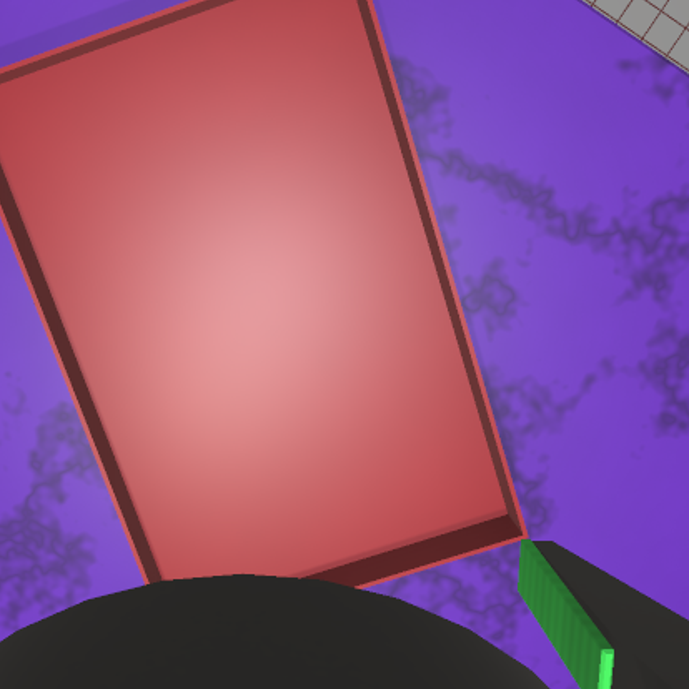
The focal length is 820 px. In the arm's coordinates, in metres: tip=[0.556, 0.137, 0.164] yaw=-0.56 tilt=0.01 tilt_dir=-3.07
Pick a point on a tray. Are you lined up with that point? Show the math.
Tray: pixel (250, 285)
Going straight down, the gripper lands at: (245, 295)
Gap right in the image ≈ 0.002 m
Gap up in the image ≈ 0.005 m
Image right, in the arm's axes = (cos(yaw), sin(yaw)) = (cos(-0.56), sin(-0.56)) = (0.847, -0.531)
Image up, in the arm's axes = (-sin(yaw), cos(yaw)) = (0.531, 0.847)
Move = gap right × image right + gap up × image up = 0.002 × (0.847, -0.531) + 0.005 × (0.531, 0.847) = (0.004, 0.003) m
Goal = tip + move = (0.556, 0.137) + (0.004, 0.003) = (0.560, 0.140) m
Length of the move = √(0.004² + 0.003²) = 0.005 m
Lined up (within 0.02 m)? 0.005 < 0.02, so yes
